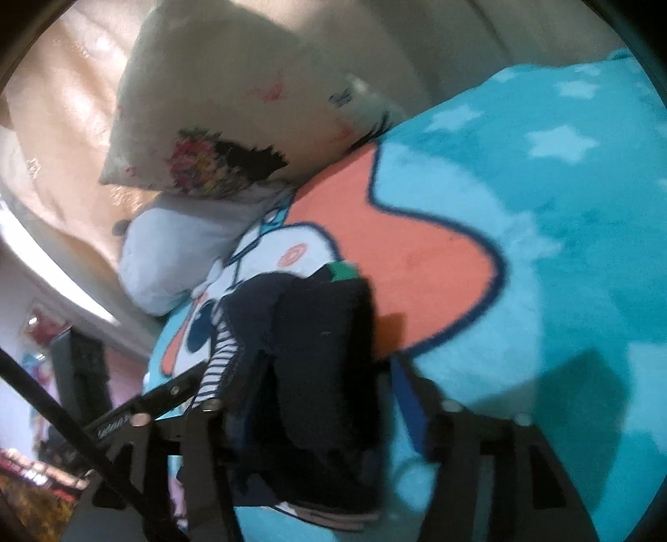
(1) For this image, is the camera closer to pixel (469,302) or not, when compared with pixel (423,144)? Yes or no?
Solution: yes
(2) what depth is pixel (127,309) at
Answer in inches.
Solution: 18.8
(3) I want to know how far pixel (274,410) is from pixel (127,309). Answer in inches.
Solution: 23.7
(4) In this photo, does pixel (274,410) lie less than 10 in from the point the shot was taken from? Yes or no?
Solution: yes
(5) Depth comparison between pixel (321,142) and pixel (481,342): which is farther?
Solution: pixel (321,142)
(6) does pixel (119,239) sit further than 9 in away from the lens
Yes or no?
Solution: yes
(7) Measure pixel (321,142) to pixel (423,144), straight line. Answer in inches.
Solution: 5.0
